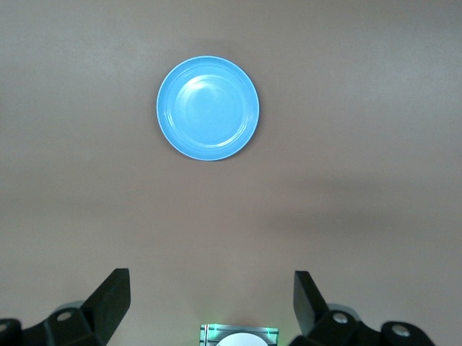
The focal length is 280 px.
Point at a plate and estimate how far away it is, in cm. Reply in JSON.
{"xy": [207, 99], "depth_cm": 55.1}
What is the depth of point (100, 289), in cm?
12.6
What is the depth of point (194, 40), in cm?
53.2
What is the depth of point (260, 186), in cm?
59.7
